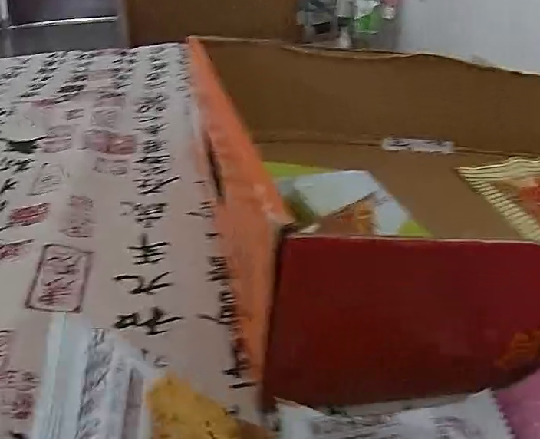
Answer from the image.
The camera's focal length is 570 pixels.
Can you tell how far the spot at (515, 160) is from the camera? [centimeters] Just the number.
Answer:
38.1
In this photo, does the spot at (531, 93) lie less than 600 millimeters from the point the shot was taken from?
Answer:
Yes
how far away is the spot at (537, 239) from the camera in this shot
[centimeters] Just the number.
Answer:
30.3
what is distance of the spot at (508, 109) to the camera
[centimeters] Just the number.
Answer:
39.8
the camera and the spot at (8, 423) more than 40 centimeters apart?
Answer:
No
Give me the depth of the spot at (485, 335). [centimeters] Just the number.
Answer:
17.9
